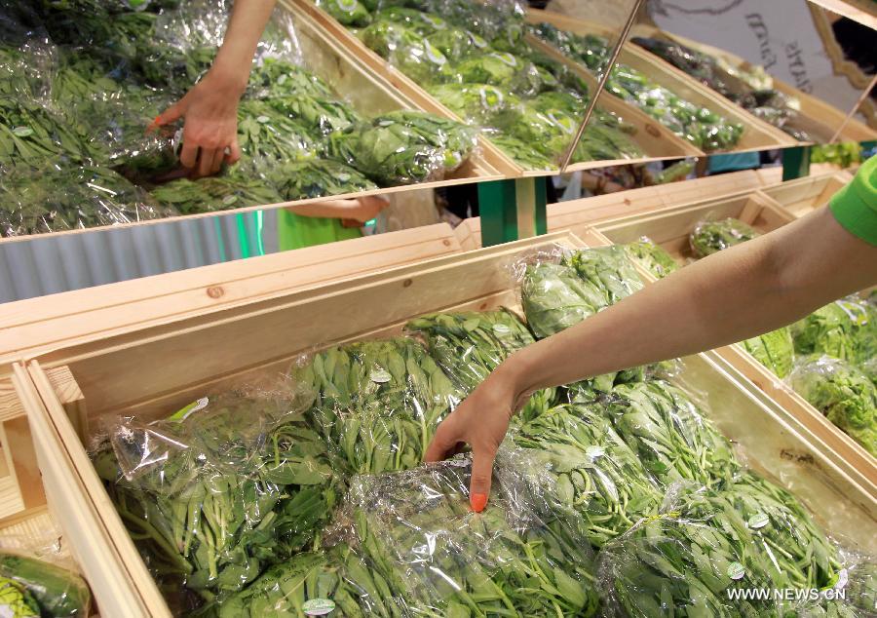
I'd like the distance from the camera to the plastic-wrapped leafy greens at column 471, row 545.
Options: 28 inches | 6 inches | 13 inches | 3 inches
28 inches

